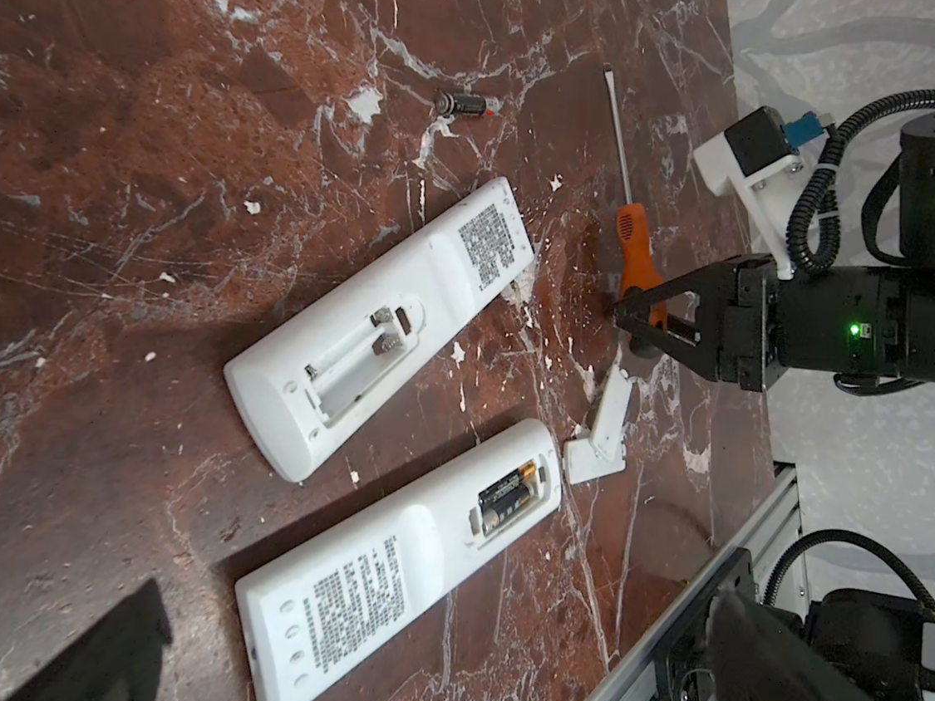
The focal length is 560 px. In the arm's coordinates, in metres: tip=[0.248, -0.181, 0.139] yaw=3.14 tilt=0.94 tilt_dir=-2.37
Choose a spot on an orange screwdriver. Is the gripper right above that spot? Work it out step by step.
Orange screwdriver: at (638, 278)
Spot straight below the gripper: (148, 512)
Gap right in the image ≈ 0.320 m
Gap up in the image ≈ 0.111 m
Image right, in the arm's axes = (cos(yaw), sin(yaw)) = (cos(3.14), sin(3.14)) = (-1.000, 0.002)
Image up, in the arm's axes = (-sin(yaw), cos(yaw)) = (-0.002, -1.000)
Move = gap right × image right + gap up × image up = 0.320 × (-1.000, 0.002) + 0.111 × (-0.002, -1.000) = (-0.320, -0.110) m
Target = tip + move = (0.248, -0.181) + (-0.320, -0.110) = (-0.072, -0.291) m
Length of the move = √((-0.320)² + (-0.110)²) = 0.338 m
Lined up (within 0.02 m)? 0.338 ≥ 0.02, so no
